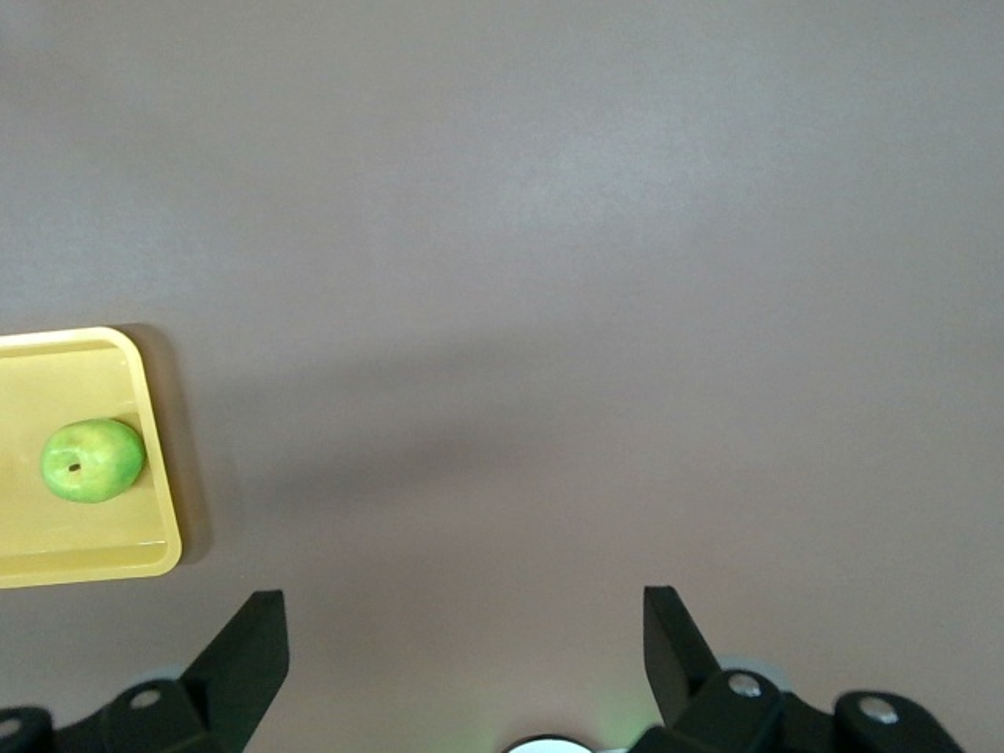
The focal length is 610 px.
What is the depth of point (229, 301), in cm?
60.1
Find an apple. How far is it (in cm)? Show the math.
Location: (91, 460)
Opposite edges: (93, 419), (93, 502)
Span in pixels = 502 − 419 = 83 px
Real span ≈ 8.0 cm
Distance = focal length × real span ÷ span in pixels = 610 × 8.0 ÷ 83 = 58.8 cm
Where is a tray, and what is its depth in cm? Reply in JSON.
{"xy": [79, 557], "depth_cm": 65.1}
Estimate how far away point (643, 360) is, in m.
0.599
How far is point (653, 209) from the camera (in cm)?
56.9
